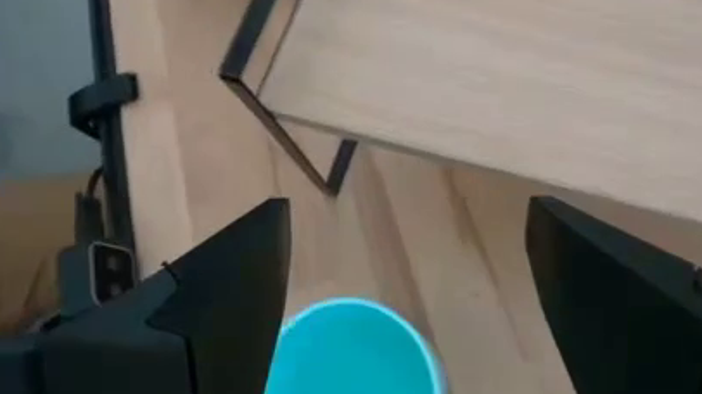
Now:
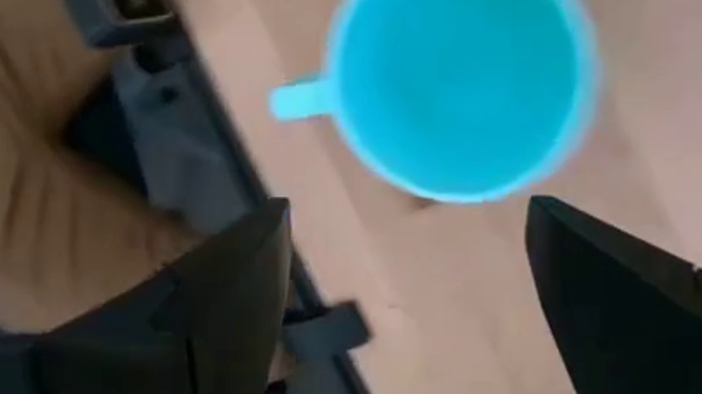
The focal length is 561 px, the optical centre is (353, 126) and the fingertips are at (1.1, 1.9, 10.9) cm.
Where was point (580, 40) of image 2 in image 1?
[435, 388]
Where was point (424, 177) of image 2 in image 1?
out of view
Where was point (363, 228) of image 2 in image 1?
out of view
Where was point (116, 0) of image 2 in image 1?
[97, 284]
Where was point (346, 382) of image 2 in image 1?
out of view
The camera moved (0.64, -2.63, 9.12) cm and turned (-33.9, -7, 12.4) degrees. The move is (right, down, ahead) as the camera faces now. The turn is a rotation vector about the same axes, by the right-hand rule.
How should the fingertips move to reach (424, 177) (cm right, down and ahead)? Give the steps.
Same point in image 1: out of view, so can't triangulate
Depth: about 19.8 cm
Right of the camera = (x - centre x) * depth / focal length = (424 - 353) * 19.8 / 561 = 2.5 cm
Down from the camera = (y - centre y) * depth / focal length = (177 - 126) * 19.8 / 561 = 1.8 cm
From the fingertips = (right, down, depth) - fingertips = (2.5, 1.8, 19.8) - (1.1, 1.9, 10.9) = (1.4, -0.1, 8.9) cm
Between the fingers? no
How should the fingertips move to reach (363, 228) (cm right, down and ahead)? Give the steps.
Same point in image 1: out of view, so can't triangulate
Depth: about 31.1 cm
Right of the camera = (x - centre x) * depth / focal length = (363 - 353) * 31.1 / 561 = 0.6 cm
Down from the camera = (y - centre y) * depth / focal length = (228 - 126) * 31.1 / 561 = 5.7 cm
From the fingertips = (right, down, depth) - fingertips = (0.6, 5.7, 31.1) - (1.1, 1.9, 10.9) = (-0.5, 3.8, 20.2) cm
Between the fingers? no
